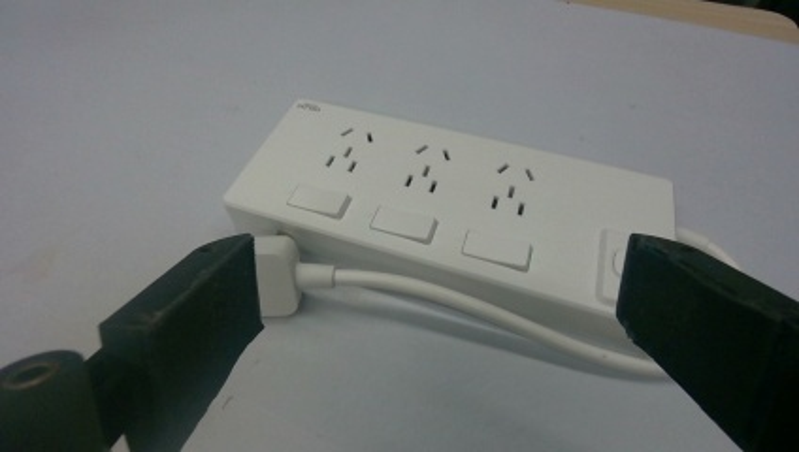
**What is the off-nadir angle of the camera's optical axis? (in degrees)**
About 35 deg.

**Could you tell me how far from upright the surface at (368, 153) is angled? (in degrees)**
About 89 deg.

